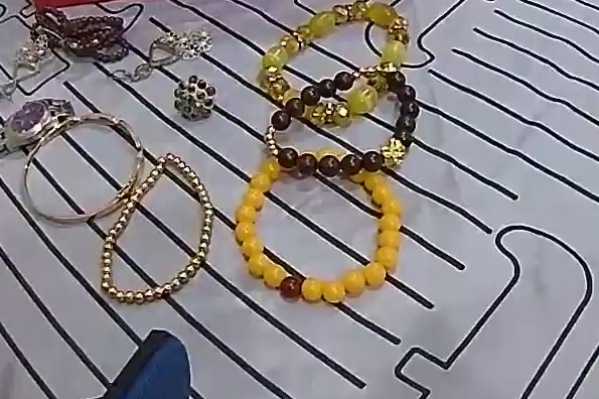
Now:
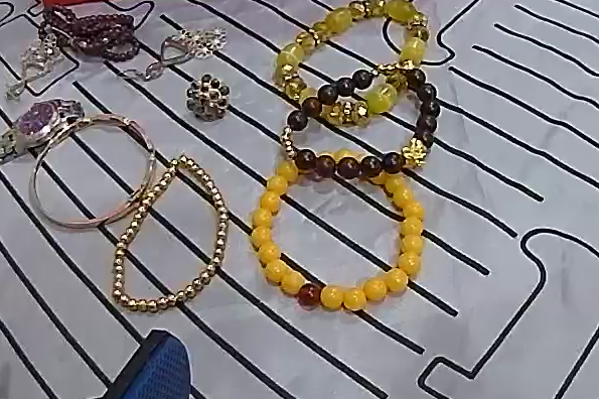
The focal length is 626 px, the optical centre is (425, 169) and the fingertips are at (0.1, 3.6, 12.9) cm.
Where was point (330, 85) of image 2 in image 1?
[312, 86]
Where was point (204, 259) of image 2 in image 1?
[190, 253]
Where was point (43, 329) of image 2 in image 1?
[38, 326]
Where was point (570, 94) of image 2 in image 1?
[545, 96]
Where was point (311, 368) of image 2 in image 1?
[292, 357]
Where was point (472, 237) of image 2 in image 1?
[448, 233]
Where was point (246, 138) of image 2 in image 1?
[231, 137]
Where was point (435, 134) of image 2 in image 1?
[414, 134]
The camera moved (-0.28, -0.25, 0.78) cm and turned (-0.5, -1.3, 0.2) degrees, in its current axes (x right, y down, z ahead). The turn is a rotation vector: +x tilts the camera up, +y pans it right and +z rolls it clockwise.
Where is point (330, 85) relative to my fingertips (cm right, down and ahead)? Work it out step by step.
In image 1: (312, 86)
Lens distortion: small
Corrected for the turn = (312, 86) rotated by (0.5, 1.3, -0.2) degrees = (326, 81)
Parallax in x = 326 − 330 = -4 px, too small to triangulate
Estimated depth ≈ 24.4 cm
Right of the camera = (x − centre x) × depth ÷ focal length = (330 − 425) × 24.4 ÷ 626 = -3.7 cm
Down from the camera = (y − centre y) × depth ÷ focal length = (85 − 169) × 24.4 ÷ 626 = -3.3 cm
From the fingertips = (right, down, depth) − fingertips = (-3.7, -3.3, 24.4) − (0.1, 3.6, 12.9) = (-3.8, -6.9, 11.5) cm
If I closed now, would that point be between the fingertips? no
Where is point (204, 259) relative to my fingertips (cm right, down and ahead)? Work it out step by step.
In image 1: (190, 253)
Lens distortion: large, but it mostly cancels out here
Corrected for the turn = (190, 253) rotated by (0.5, 1.3, -0.2) degrees = (207, 248)
Parallax in y = 248 − 259 = -11 px
Pixels from centre = 248 − 169 = 79 px
Depth = (focal length × move down − pixels from centre × move ahead) ÷ parallax = (626 × (-0.25) − 79 × 0.78) ÷ (-11) = (-156.5 − 61.62) ÷ (-11) = -218.12 ÷ (-11) = 19.8 cm
Right of the camera ≈ -7.4 cm
Down from the camera ≈ 3.0 cm
From the fingertips = (right, down, depth) − fingertips = (-7.4, 3.0, 19.8) − (0.1, 3.6, 12.9) = (-7.5, -0.6, 6.9) cm
If I closed now, would that point be between the fingertips? no
